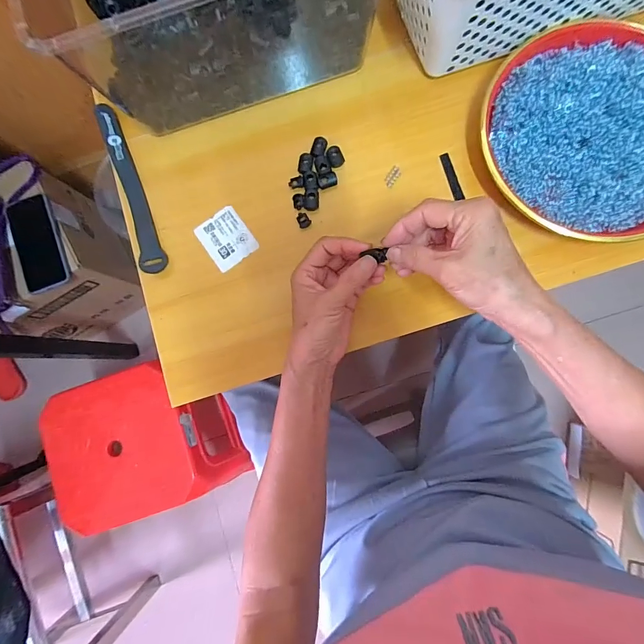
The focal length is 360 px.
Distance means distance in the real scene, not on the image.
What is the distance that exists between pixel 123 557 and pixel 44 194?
83.0cm

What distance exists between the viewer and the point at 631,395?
257 mm

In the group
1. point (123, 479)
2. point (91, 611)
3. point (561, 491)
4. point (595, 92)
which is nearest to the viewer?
point (595, 92)

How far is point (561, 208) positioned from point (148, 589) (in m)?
1.058

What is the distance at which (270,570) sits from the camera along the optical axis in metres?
0.297

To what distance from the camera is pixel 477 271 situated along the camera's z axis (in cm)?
25.3

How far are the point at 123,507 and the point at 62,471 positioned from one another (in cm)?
11.8

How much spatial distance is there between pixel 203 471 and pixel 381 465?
0.312 meters

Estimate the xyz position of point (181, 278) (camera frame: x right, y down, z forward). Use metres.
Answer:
(-0.148, -0.046, 0.385)

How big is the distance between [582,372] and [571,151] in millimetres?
228

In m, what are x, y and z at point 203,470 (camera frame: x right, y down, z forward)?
(-0.203, 0.253, 0.624)

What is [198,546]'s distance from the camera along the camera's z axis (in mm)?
893

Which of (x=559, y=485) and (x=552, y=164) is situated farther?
(x=559, y=485)

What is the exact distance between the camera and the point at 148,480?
0.607 meters

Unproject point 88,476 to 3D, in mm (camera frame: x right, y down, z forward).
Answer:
(-390, 257, 608)

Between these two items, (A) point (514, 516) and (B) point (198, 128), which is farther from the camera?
(B) point (198, 128)

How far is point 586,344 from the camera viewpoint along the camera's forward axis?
0.255 m

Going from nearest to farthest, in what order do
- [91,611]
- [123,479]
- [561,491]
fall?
[561,491] → [123,479] → [91,611]

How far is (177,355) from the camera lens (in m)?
0.375

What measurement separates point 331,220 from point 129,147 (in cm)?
24.3

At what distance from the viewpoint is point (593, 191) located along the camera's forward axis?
348 millimetres

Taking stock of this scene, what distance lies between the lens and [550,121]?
35.2 centimetres
